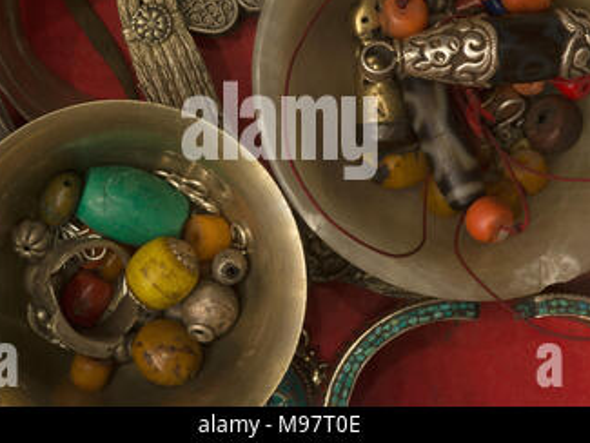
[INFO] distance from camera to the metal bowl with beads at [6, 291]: 32 centimetres
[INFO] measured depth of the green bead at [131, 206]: 31 centimetres
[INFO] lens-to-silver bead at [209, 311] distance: 31 centimetres
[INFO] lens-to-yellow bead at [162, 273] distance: 30 centimetres
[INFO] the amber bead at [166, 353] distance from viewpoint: 31 centimetres
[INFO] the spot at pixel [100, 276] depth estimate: 33 centimetres
